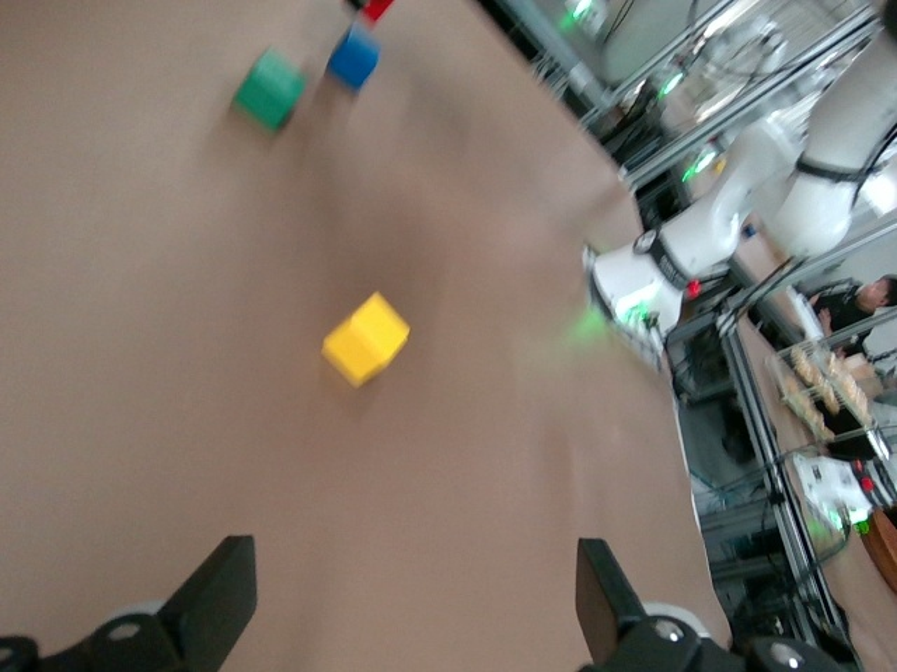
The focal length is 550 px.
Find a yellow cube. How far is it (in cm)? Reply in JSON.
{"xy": [362, 346], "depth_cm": 47.9}
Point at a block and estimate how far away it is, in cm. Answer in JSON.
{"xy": [272, 87], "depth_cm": 54.6}
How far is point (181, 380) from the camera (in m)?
0.393
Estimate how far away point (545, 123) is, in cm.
132.6
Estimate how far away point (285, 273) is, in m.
0.509
